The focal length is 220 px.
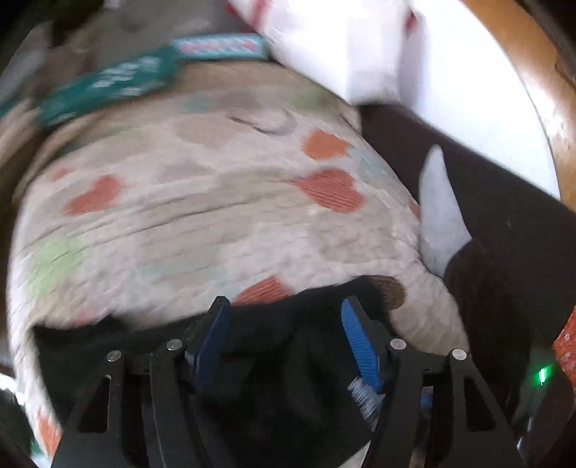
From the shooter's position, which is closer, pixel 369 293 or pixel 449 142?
pixel 369 293

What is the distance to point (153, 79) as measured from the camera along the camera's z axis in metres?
0.27

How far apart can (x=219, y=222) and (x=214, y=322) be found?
169 millimetres

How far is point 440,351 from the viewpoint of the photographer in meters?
0.20

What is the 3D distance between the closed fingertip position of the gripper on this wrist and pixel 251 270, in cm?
9.8

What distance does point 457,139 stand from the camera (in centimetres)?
35.1

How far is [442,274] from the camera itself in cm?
27.2

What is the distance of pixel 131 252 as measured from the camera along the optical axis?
0.19m

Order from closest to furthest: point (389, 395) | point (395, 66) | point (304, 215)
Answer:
point (389, 395)
point (304, 215)
point (395, 66)

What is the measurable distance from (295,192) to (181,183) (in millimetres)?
146

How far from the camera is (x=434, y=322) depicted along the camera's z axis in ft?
0.74

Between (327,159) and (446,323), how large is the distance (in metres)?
0.30

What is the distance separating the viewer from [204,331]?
8.1cm

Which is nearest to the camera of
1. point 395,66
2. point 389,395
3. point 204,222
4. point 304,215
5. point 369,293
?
point 389,395

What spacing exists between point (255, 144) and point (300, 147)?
2.86 inches

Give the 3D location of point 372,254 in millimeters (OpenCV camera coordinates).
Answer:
(107, 15, 261)

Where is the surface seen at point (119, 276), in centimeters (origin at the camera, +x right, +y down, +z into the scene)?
(-16.9, 3.5, 17.6)

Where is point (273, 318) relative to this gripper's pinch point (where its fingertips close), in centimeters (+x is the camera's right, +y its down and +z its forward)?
(-1.0, 2.7, 4.3)

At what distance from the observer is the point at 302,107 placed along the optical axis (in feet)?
1.42

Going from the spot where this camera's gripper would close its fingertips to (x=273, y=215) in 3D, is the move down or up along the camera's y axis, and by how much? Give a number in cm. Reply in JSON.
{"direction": "up", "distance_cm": 6.6}

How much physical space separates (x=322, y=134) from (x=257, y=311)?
33.6cm

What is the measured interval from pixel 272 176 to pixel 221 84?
27.6 cm

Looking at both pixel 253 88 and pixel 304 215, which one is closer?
pixel 304 215

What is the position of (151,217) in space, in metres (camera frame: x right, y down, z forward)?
(-0.152, -0.028, 0.217)

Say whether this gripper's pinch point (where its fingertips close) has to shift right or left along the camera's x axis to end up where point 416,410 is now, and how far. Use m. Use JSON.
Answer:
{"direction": "right", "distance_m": 0.036}

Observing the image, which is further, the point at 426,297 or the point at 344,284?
the point at 426,297

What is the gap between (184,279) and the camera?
0.20 meters
